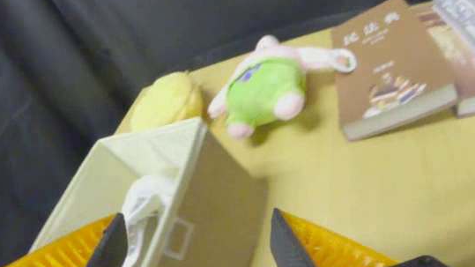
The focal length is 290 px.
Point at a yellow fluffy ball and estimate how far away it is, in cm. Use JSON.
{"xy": [171, 103], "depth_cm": 53.9}
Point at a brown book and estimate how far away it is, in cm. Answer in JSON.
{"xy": [398, 87], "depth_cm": 30.2}
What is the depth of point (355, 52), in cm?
42.4
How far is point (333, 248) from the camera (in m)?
0.097
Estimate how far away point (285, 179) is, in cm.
37.0
